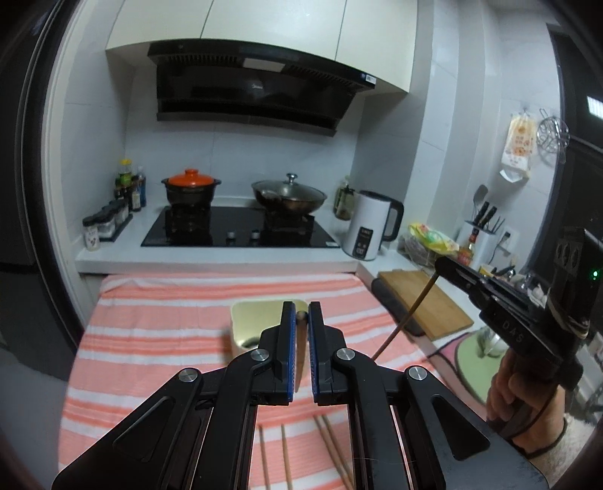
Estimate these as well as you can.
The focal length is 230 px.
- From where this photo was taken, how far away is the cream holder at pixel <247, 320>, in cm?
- Approx. 43.6 centimeters.
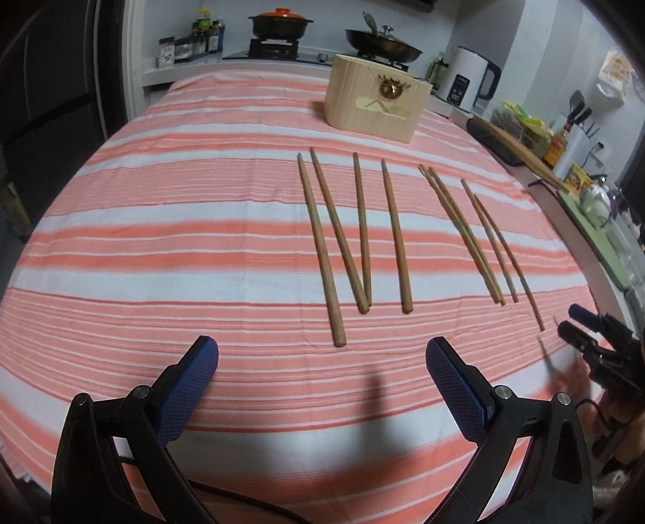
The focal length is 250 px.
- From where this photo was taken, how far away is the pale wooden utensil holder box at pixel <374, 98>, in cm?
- Approx. 33.1 centimeters.
